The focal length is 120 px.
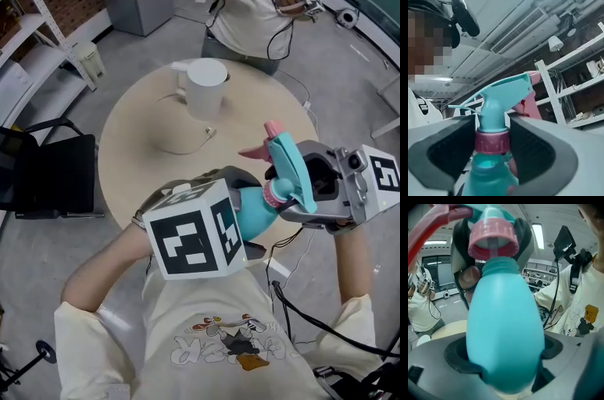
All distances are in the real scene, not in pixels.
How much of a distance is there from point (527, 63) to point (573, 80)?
3.696ft

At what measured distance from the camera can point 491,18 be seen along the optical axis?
175.6 cm

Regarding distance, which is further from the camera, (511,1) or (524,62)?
(524,62)

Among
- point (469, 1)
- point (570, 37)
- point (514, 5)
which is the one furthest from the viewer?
point (570, 37)

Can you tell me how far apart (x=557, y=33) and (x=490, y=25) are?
139.3 centimetres

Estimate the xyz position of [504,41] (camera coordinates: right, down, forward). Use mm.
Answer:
(-6, -1091, 2127)

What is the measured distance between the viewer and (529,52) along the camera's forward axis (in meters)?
2.60

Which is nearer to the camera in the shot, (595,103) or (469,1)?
(469,1)

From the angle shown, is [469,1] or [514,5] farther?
[514,5]

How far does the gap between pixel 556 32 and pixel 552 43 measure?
759 millimetres

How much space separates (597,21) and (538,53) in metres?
1.39

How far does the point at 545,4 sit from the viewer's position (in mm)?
1630

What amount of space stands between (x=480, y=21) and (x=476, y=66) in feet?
5.70

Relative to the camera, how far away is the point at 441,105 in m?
5.03

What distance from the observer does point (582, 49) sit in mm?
1340

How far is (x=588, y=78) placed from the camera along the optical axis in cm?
163.3

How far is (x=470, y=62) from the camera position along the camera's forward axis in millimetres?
3065

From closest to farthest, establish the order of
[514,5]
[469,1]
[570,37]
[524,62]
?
1. [469,1]
2. [514,5]
3. [570,37]
4. [524,62]

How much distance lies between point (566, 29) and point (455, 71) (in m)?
3.18

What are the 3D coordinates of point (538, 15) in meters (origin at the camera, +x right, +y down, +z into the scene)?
(0.584, -1.293, 1.570)

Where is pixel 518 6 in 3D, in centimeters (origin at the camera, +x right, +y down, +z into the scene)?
(25.1, -143.9, 151.6)

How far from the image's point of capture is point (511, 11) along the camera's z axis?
160.3cm

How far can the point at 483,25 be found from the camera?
1872 mm
